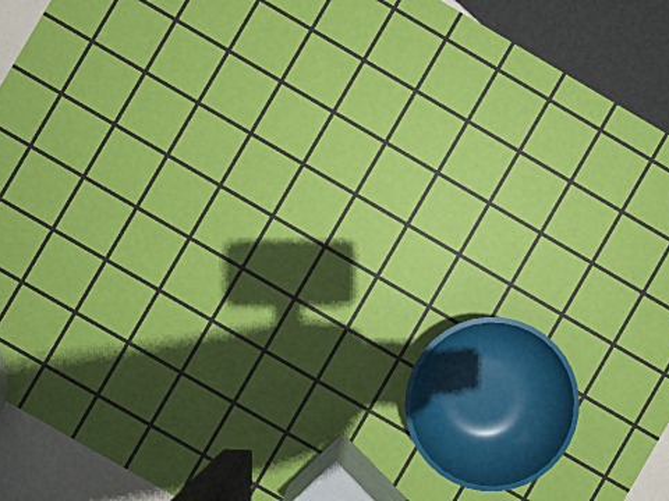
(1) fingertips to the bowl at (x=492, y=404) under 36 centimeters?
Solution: Yep
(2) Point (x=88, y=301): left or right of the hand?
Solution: Confirmed: left.
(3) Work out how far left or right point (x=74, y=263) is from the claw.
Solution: 21.7 centimeters left, roughly.
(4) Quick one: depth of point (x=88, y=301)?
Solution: Depth: 26.8 centimeters.
